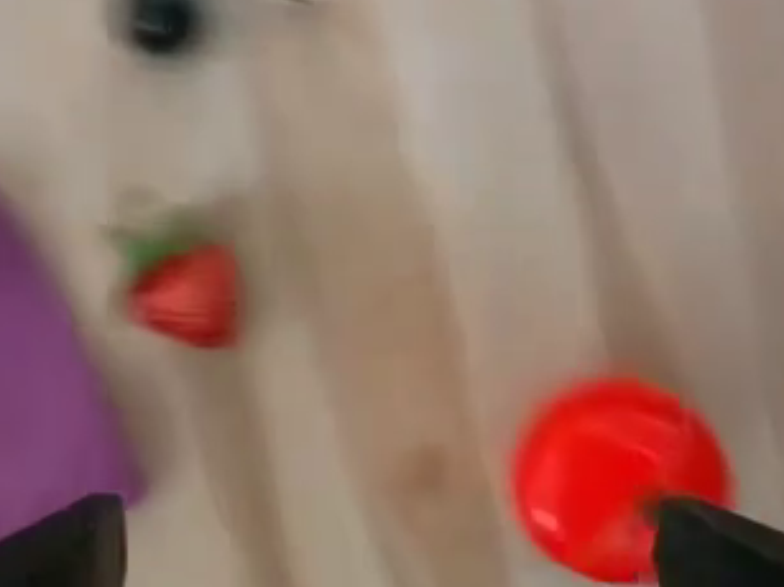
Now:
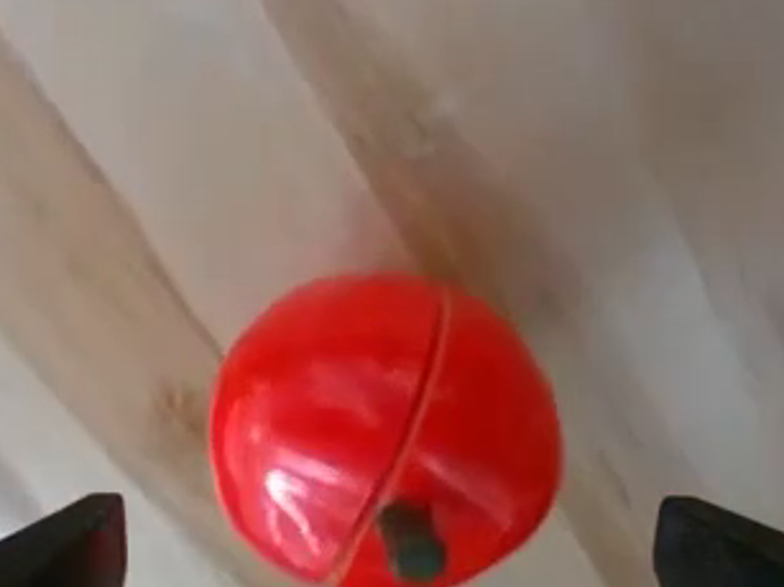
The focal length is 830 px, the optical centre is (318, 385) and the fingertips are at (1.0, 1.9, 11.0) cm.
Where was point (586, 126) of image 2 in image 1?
[730, 337]
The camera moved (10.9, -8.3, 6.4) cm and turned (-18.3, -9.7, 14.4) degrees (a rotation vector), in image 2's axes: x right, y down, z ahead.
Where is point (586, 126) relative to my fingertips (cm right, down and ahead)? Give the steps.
In image 1: (730, 337)
Lens distortion: small
With the camera's turn undone = (730, 337) rotated by (18.3, 9.7, -14.4) degrees = (909, -113)
Disparity in x = 909 − 586 = 323 px
Pixels from centre = 909 − 318 = 591 px
Depth = (focal length × move right − pixels from centre × move ahead) ÷ disparity = (830 × 10.9 − 591 × 6.4) ÷ 323 = (9047 − 3782.4) ÷ 323 = 5264.6 ÷ 323 = 16.3 cm
Right of the camera = (x − centre x) × depth ÷ focal length = (586 − 318) × 16.3 ÷ 830 = 5.3 cm
Down from the camera = (y − centre y) × depth ÷ focal length = (126 − 385) × 16.3 ÷ 830 = -5.1 cm
Offset = (right, down, depth) − fingertips = (5.3, -5.1, 16.3) − (1.0, 1.9, 11.0) = (4.3, -7.0, 5.3) cm
Would closing now pinch that exact spot? no
